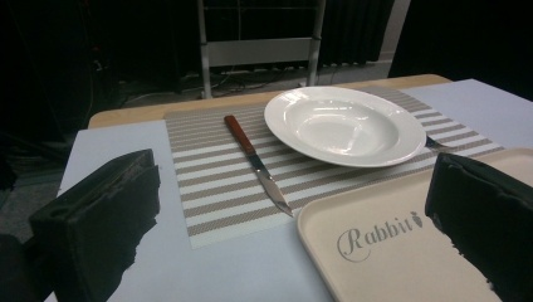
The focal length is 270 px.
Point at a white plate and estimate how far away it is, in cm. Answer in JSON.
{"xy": [341, 125], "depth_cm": 41.5}
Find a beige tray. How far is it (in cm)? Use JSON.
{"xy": [385, 259], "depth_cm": 23.7}
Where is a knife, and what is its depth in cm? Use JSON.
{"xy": [273, 190], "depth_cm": 30.2}
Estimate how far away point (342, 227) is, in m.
0.263
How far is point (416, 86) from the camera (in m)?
0.627
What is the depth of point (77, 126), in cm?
127.7
